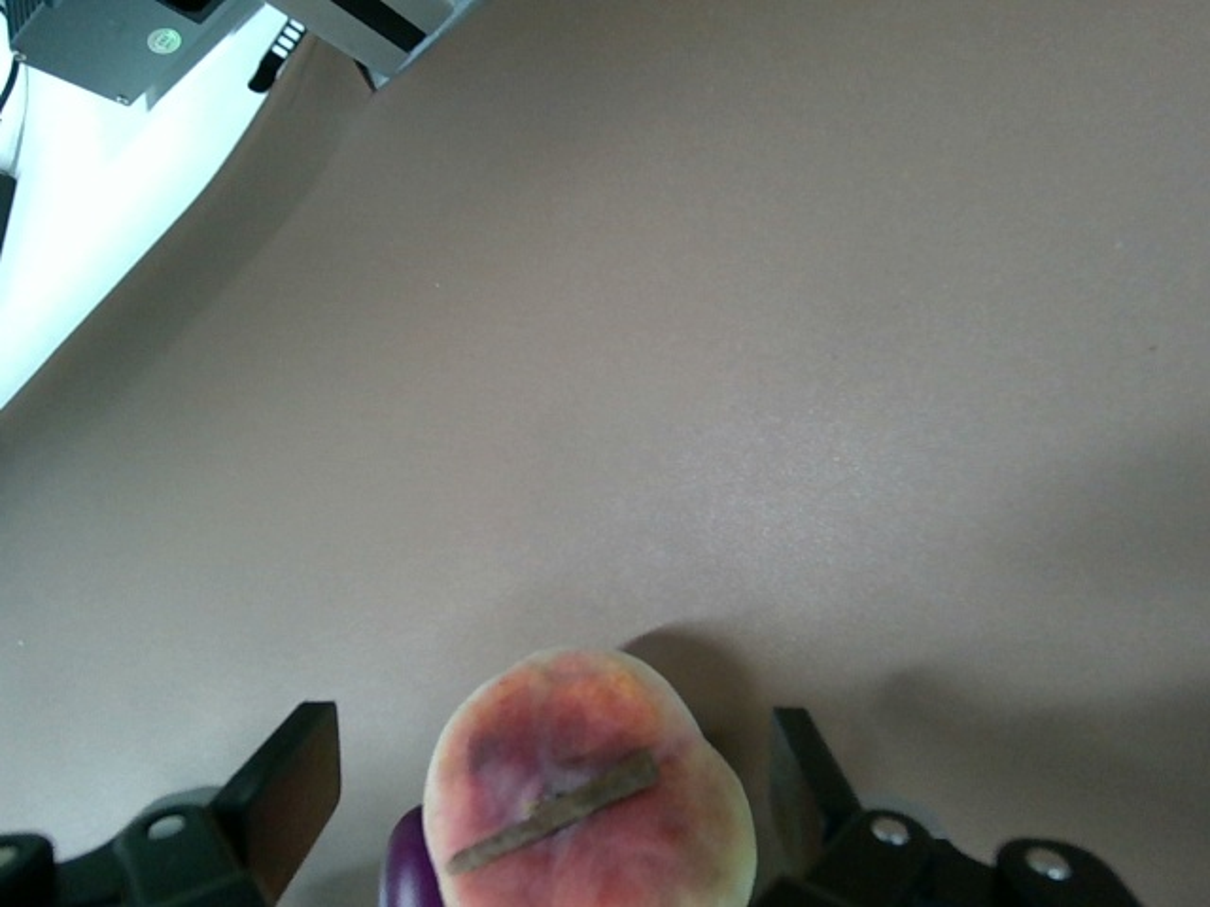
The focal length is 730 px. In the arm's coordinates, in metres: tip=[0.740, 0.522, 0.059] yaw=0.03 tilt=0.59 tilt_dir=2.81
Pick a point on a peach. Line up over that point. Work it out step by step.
Peach: at (588, 788)
Where the gripper would land: (561, 722)
Gap right in the picture ~ 0.013 m
Gap up in the picture ~ -0.009 m
Picture right, in the arm's axes = (cos(yaw), sin(yaw)) = (cos(0.03), sin(0.03)) = (1.000, 0.030)
Picture up, in the arm's axes = (-sin(yaw), cos(yaw)) = (-0.030, 1.000)
Move = gap right * picture right + gap up * picture up = 0.013 * (1.000, 0.030) + (-0.009) * (-0.030, 1.000) = (0.013, -0.009) m
New position = tip + move = (0.740, 0.522) + (0.013, -0.009) = (0.753, 0.513) m
Length of the move = sqrt(0.013**2 + (-0.009)**2) = 0.016 m
Lined up before the move (within 0.02 m)? 0.016 < 0.02, so yes
